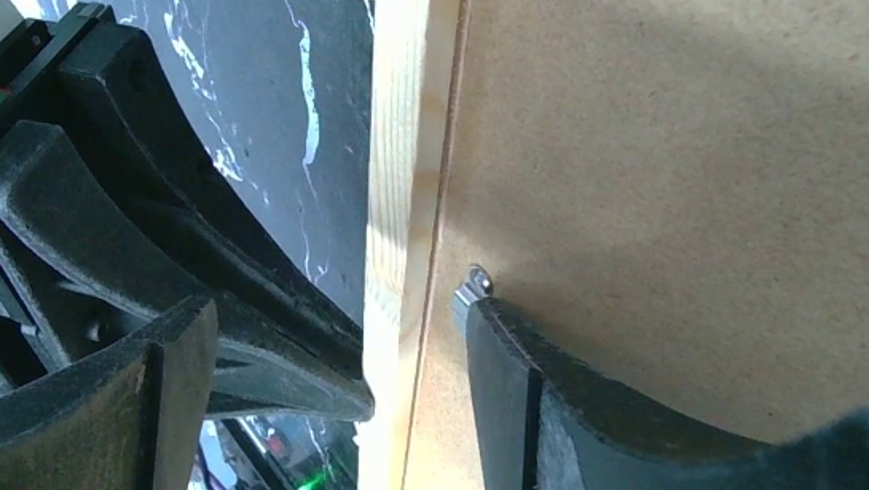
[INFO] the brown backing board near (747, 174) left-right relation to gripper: Right.
